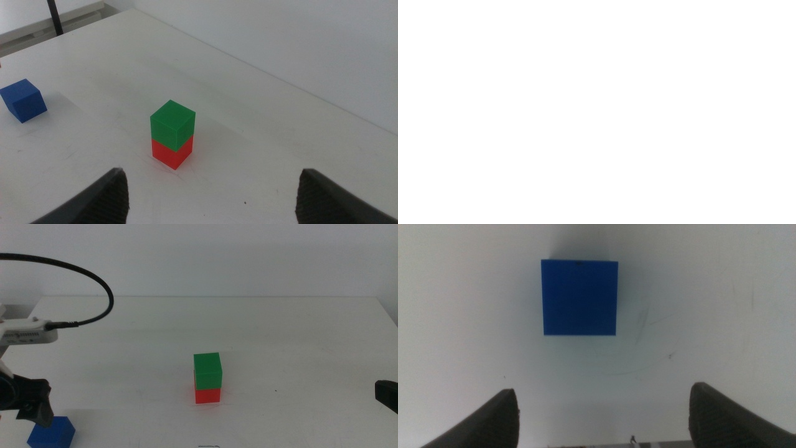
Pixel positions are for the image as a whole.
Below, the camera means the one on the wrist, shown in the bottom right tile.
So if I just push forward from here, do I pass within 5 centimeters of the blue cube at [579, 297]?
Yes.
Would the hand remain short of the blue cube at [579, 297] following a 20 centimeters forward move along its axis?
No.
